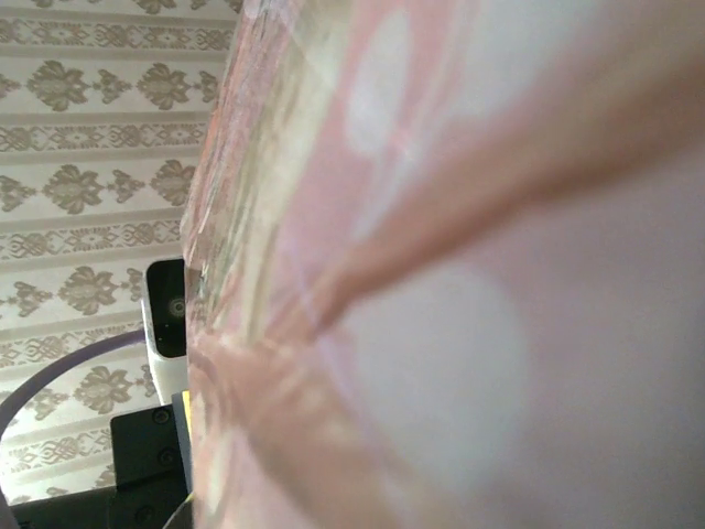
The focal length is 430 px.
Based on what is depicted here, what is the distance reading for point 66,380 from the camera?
58.7 centimetres

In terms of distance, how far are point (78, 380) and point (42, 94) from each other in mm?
395

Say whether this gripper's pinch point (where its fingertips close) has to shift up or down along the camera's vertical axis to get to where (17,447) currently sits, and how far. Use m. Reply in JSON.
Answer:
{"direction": "down", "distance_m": 0.209}

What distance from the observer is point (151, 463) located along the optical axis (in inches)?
5.93

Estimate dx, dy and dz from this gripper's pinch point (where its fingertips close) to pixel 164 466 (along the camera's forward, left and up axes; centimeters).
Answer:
(5.8, 6.9, -3.6)

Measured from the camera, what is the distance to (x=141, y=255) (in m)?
0.620

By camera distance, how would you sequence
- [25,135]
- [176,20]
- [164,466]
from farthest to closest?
[176,20] → [25,135] → [164,466]

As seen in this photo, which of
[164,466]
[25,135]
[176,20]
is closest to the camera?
[164,466]

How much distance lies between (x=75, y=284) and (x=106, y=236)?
0.256 ft

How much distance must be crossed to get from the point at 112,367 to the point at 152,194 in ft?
0.833

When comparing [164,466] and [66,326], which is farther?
[66,326]

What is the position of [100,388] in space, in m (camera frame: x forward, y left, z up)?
(0.601, 0.360, -0.175)

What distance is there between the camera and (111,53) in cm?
60.5

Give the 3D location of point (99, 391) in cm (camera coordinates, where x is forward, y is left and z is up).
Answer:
(60.1, 36.1, -18.0)

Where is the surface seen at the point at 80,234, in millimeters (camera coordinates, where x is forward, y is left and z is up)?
(594, 383, 42)

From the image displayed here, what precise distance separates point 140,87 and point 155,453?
2.021ft

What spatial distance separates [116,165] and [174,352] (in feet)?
1.759

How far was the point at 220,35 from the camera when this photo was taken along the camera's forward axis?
2.151ft

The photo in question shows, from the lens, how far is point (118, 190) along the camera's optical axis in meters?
0.609

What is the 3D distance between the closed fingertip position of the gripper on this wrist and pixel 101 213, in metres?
0.633

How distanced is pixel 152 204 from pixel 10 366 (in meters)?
0.282

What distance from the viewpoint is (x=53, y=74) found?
1.909 feet

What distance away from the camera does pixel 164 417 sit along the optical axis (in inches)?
6.30

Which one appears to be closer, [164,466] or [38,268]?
[164,466]

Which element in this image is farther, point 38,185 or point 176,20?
point 176,20

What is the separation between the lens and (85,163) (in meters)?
0.595
